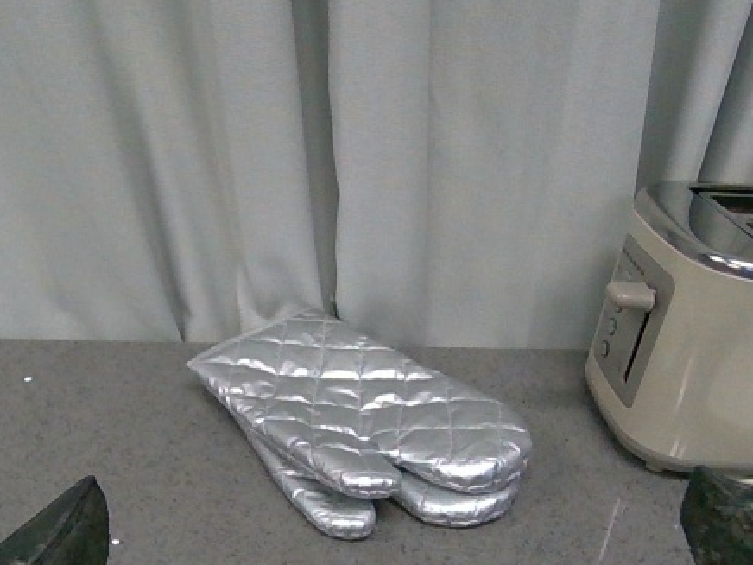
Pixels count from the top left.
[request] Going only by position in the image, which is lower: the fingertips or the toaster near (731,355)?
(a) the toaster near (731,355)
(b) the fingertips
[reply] (b) the fingertips
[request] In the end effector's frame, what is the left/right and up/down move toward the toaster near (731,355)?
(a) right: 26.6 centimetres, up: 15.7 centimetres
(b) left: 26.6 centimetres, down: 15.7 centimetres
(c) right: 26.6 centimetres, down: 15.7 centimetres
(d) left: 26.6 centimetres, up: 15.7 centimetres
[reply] (c) right: 26.6 centimetres, down: 15.7 centimetres
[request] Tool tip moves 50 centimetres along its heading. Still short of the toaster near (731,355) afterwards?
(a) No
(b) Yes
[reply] (a) No
